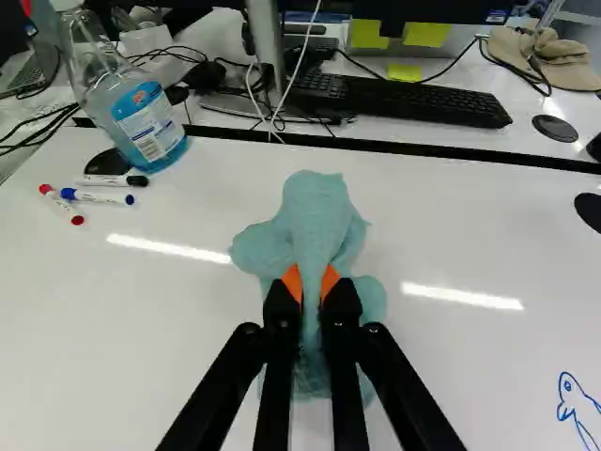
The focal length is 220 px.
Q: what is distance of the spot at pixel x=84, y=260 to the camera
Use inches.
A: 11.7 in
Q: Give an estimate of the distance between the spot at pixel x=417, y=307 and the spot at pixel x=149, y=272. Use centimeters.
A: 33.8 cm
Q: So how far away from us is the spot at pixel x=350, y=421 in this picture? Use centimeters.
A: 8.3 cm
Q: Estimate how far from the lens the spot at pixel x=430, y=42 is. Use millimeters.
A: 445 mm
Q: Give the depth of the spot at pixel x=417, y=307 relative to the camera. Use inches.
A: 10.5 in
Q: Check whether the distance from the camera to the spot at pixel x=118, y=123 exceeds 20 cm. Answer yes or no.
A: yes
